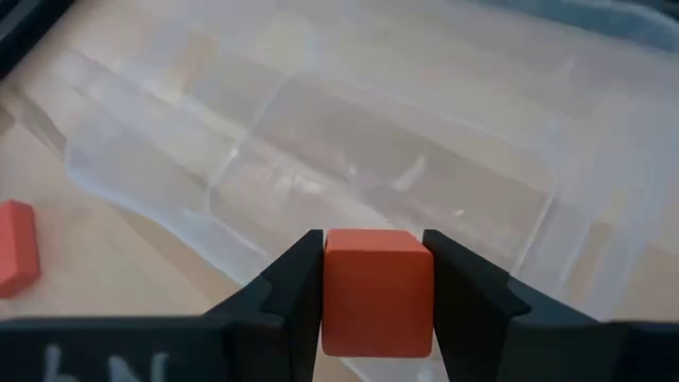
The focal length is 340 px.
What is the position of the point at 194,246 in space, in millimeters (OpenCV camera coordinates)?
(-86, 35, 205)

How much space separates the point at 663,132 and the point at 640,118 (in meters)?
0.011

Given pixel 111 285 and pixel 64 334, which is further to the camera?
pixel 111 285

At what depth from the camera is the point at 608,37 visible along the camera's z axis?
185mm

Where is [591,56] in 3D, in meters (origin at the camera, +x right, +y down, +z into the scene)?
(0.137, -0.071, 0.184)

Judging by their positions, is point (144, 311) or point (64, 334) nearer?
point (64, 334)

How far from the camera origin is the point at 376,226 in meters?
0.181

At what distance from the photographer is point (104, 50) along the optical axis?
11.63 inches

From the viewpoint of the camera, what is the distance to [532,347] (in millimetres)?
52

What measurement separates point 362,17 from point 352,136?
92 mm

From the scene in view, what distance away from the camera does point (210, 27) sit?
0.271m

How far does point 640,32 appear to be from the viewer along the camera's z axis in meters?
0.182

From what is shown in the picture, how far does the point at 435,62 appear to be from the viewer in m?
0.207

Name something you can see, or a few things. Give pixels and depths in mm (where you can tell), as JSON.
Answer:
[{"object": "orange-red rectangular block", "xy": [377, 289], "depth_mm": 87}, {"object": "empty clear plastic bin", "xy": [350, 170]}]

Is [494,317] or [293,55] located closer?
[494,317]

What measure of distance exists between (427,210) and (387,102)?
7.1 cm

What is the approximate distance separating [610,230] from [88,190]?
314mm

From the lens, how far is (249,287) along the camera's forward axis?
70 millimetres
